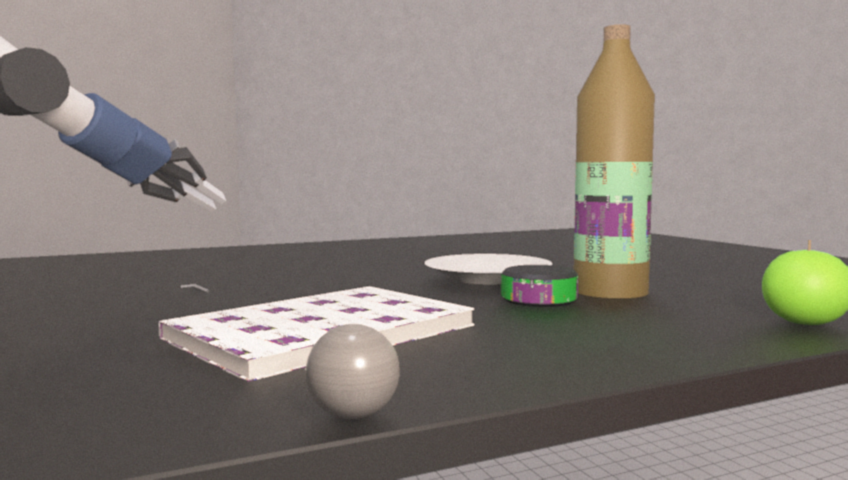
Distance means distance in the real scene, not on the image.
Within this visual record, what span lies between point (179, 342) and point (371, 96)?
12.079ft

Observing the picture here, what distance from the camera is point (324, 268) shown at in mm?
980

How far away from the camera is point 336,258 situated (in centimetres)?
108.7

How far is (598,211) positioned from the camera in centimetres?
74.3

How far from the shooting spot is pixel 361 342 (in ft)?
1.23

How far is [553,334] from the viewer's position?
586 mm

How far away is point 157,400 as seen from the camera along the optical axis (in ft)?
1.40

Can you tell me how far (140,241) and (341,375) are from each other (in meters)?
3.57

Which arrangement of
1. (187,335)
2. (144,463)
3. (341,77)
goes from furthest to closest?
(341,77) → (187,335) → (144,463)

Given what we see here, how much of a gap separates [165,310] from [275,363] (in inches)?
10.86

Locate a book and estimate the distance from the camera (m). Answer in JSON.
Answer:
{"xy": [301, 323], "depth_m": 0.566}

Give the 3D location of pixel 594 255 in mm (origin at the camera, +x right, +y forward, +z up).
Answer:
(197, 751, -18)

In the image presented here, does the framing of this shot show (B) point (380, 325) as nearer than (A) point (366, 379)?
No

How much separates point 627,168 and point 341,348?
0.47m

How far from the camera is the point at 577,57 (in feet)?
12.10

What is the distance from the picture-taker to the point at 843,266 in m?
0.59

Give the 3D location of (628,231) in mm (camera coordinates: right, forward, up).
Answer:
(232, 737, 10)

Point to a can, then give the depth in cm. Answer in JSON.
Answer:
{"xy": [540, 285], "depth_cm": 69.4}

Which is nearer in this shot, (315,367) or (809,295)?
(315,367)
